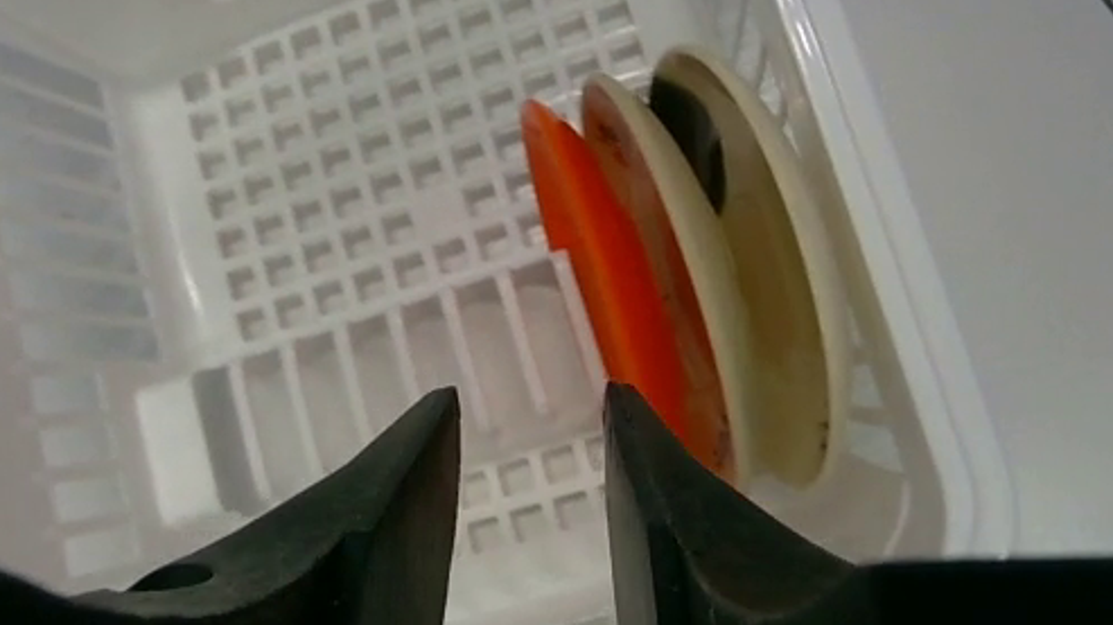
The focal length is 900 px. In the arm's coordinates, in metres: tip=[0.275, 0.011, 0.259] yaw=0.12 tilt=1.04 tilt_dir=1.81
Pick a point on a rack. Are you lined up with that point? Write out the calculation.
Rack: pixel (919, 353)
Spot straight below the gripper: (661, 417)
Offset right in the picture ≈ 0.078 m
Offset up in the picture ≈ 0.014 m
Picture right, in the arm's axes = (cos(yaw), sin(yaw)) = (cos(0.12), sin(0.12)) = (0.993, 0.120)
Picture up, in the arm's axes = (-sin(yaw), cos(yaw)) = (-0.120, 0.993)
Move = offset right × picture right + offset up × picture up = 0.078 × (0.993, 0.120) + 0.014 × (-0.120, 0.993) = (0.076, 0.023) m
Goal = tip + move = (0.275, 0.011) + (0.076, 0.023) = (0.351, 0.034) m
Distance to move = √(0.076² + 0.023²) = 0.079 m
Lined up (within 0.02 m)? 0.079 ≥ 0.02, so no
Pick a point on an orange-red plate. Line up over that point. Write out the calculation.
Orange-red plate: pixel (599, 274)
Spot straight below the gripper: (661, 417)
Offset right in the picture ≈ -0.002 m
Offset up in the picture ≈ 0.037 m
Picture right, in the arm's axes = (cos(yaw), sin(yaw)) = (cos(0.12), sin(0.12)) = (0.993, 0.120)
Picture up, in the arm's axes = (-sin(yaw), cos(yaw)) = (-0.120, 0.993)
Move = offset right × picture right + offset up × picture up = -0.002 × (0.993, 0.120) + 0.037 × (-0.120, 0.993) = (-0.006, 0.037) m
Goal = tip + move = (0.275, 0.011) + (-0.006, 0.037) = (0.269, 0.048) m
Distance to move = √((-0.006)² + 0.037²) = 0.037 m
Lined up to begin with (within 0.02 m)? 0.037 ≥ 0.02, so no
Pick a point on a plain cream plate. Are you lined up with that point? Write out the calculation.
Plain cream plate: pixel (786, 285)
Spot straight below the gripper: (661, 417)
Offset right in the picture ≈ 0.046 m
Offset up in the picture ≈ 0.033 m
Picture right, in the arm's axes = (cos(yaw), sin(yaw)) = (cos(0.12), sin(0.12)) = (0.993, 0.120)
Picture up, in the arm's axes = (-sin(yaw), cos(yaw)) = (-0.120, 0.993)
Move = offset right × picture right + offset up × picture up = 0.046 × (0.993, 0.120) + 0.033 × (-0.120, 0.993) = (0.042, 0.038) m
Goal = tip + move = (0.275, 0.011) + (0.042, 0.038) = (0.317, 0.049) m
Distance to move = √(0.042² + 0.038²) = 0.057 m
Lined up (within 0.02 m)? 0.057 ≥ 0.02, so no
